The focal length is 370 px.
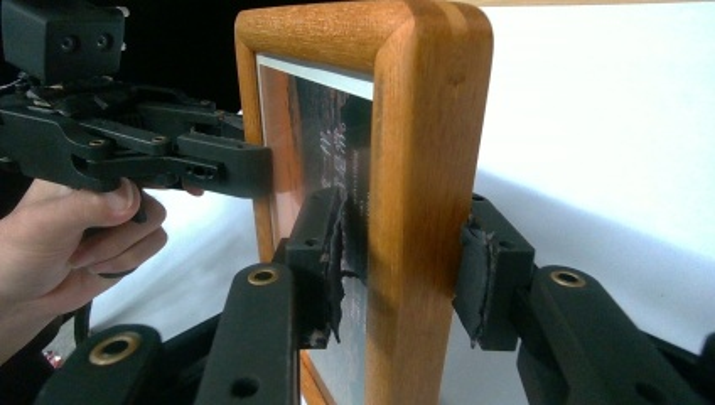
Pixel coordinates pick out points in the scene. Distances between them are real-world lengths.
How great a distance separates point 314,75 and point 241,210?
268 millimetres

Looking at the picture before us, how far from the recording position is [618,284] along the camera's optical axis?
6.44 inches

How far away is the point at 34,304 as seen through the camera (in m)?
0.204

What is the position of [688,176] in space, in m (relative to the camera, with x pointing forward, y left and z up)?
(0.180, -0.165, 0.013)

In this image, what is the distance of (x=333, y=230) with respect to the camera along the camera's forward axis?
84 millimetres

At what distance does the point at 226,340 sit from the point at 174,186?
0.138 meters

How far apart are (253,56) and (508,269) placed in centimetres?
14.0

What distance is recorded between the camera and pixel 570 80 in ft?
0.859

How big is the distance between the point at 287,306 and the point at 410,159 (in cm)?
3.5

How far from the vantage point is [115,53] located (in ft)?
0.651

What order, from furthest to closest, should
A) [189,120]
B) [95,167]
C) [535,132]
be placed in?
[535,132]
[189,120]
[95,167]

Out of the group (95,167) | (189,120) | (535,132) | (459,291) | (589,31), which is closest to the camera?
(459,291)

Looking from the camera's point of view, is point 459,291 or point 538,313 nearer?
point 538,313

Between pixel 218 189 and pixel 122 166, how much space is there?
3.7 centimetres

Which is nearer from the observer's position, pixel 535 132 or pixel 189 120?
pixel 189 120

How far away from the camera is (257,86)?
16.7 cm

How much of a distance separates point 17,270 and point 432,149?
218 millimetres

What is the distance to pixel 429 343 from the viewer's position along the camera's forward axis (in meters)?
0.091

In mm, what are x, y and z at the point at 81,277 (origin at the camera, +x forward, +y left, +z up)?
(212, 160, -44)

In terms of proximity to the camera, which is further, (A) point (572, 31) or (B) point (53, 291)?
(A) point (572, 31)

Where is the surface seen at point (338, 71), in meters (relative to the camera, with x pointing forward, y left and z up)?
(0.088, 0.005, 0.031)

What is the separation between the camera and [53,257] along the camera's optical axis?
0.597ft

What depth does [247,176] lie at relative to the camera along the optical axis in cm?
15.5
